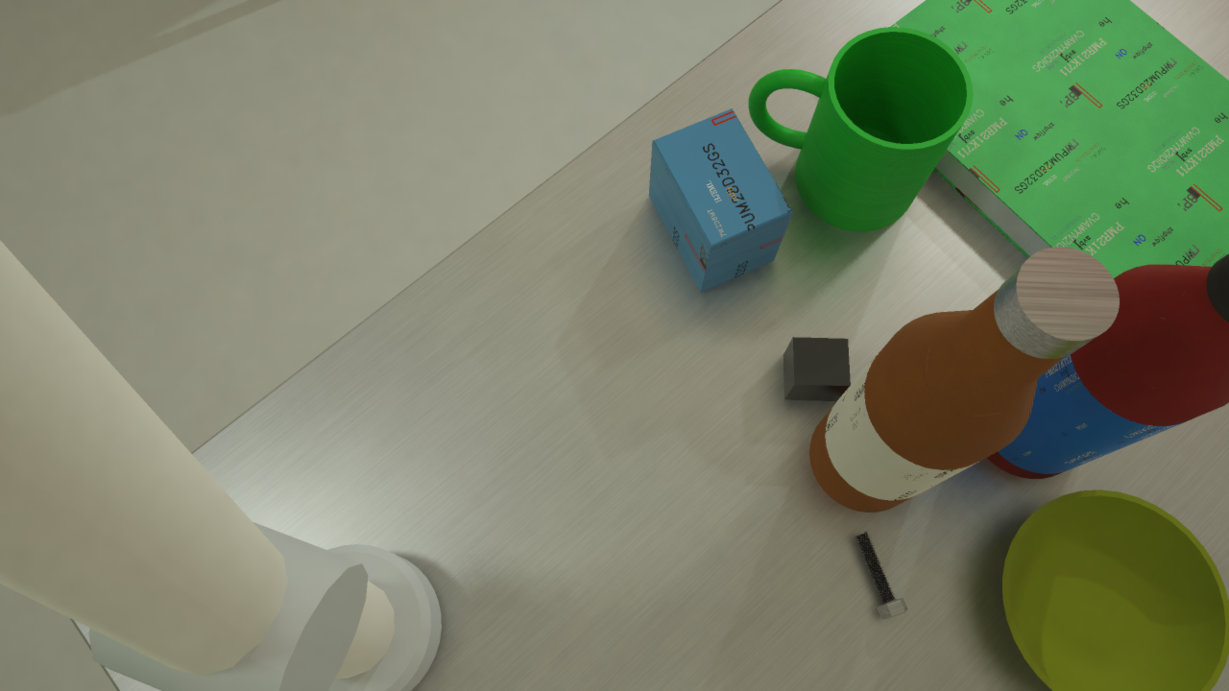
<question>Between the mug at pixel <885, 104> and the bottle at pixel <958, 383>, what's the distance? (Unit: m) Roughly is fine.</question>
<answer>Roughly 0.26 metres.</answer>
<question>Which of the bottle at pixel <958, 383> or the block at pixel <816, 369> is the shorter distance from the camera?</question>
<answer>The bottle.</answer>
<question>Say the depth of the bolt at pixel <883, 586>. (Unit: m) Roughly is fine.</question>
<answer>Roughly 0.45 metres.</answer>
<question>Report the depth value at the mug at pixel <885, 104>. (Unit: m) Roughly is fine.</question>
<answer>Roughly 0.52 metres.</answer>
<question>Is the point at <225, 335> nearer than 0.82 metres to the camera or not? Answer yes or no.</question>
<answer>No.</answer>
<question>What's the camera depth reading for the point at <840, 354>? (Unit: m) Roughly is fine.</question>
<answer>Roughly 0.47 metres.</answer>
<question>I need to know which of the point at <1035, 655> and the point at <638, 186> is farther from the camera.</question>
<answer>The point at <638, 186>.</answer>
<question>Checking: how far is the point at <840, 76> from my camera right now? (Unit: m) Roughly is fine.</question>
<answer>Roughly 0.49 metres.</answer>
